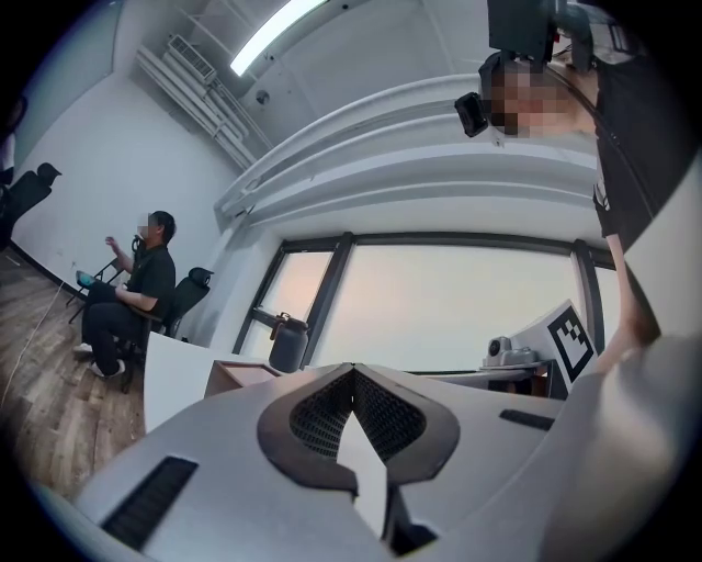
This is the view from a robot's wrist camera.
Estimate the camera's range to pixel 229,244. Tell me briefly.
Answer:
Close to 215 cm.
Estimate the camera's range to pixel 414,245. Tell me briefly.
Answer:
Close to 115 cm.
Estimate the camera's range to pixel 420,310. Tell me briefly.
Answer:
Close to 94 cm.
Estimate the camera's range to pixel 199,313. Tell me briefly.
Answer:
Close to 182 cm.
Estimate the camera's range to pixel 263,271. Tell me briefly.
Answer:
Close to 172 cm.
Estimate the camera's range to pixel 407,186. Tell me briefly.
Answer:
Close to 95 cm.
